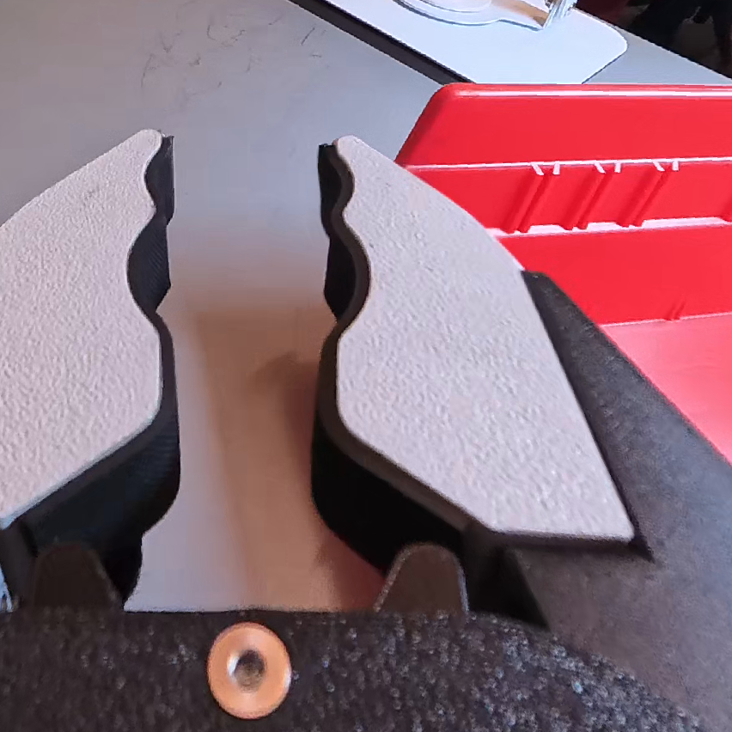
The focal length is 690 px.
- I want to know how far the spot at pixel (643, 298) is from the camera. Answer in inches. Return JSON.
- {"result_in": 11.4}
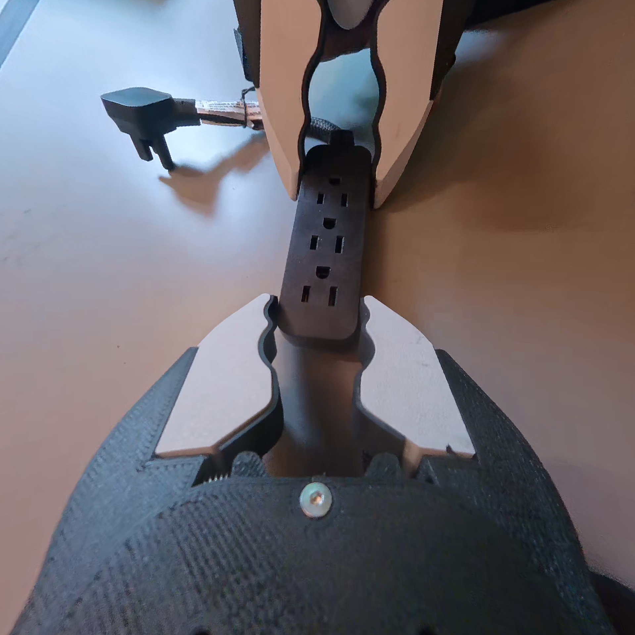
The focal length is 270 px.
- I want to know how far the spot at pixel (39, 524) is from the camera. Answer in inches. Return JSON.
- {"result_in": 5.5}
